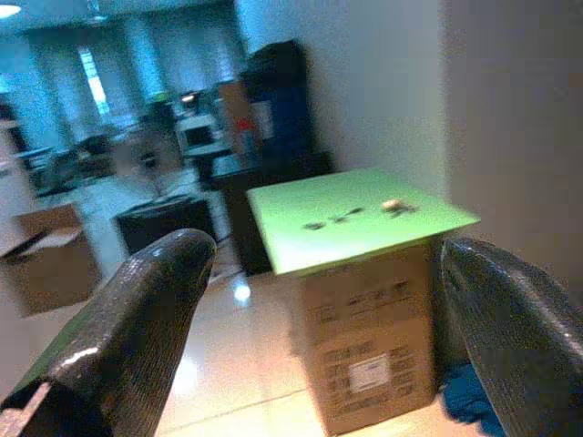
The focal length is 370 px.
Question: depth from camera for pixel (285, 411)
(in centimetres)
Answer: ~107.0 cm

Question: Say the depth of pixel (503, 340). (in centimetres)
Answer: ~7.4 cm

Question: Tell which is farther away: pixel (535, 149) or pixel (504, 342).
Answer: Pixel (535, 149)

